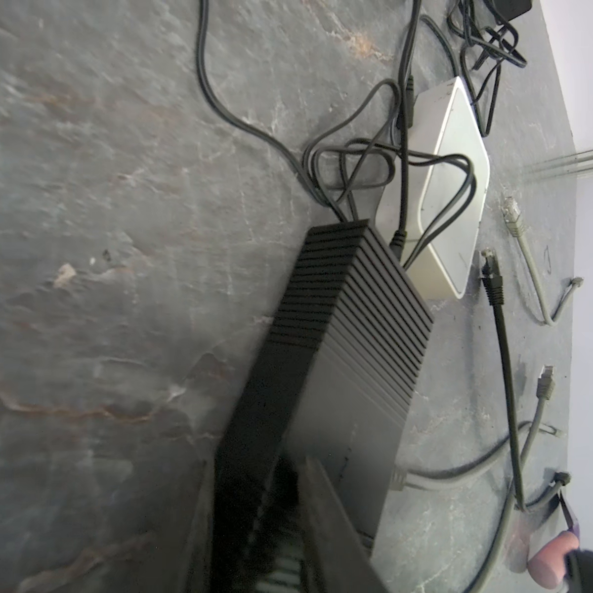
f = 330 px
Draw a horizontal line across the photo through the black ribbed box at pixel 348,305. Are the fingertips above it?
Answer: no
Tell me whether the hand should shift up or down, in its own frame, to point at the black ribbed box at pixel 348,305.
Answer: up
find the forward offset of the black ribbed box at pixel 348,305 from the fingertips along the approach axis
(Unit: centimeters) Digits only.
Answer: 3.5
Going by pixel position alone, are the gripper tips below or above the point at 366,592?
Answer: above
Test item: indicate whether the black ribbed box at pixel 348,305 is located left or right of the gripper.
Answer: right
